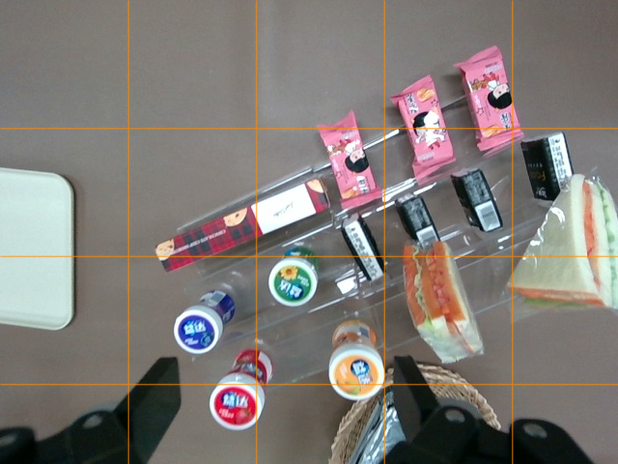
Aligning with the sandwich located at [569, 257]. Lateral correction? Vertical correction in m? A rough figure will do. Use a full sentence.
Centering the claw on the sandwich located at [569, 257] means moving it 0.24 m right and 0.01 m up.
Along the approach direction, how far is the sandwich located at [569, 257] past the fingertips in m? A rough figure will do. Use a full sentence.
The gripper's remaining advance to be level with the sandwich located at [569, 257] is 0.19 m.
